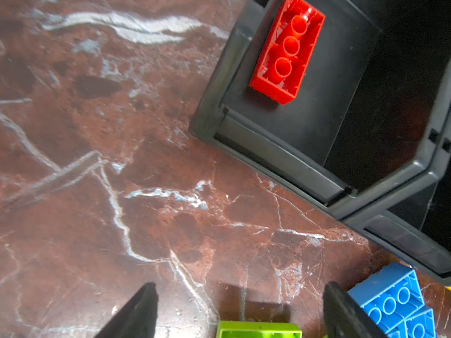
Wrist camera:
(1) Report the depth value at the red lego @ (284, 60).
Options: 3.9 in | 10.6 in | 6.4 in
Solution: 6.4 in
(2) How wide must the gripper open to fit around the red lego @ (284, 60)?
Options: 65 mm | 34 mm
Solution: 34 mm
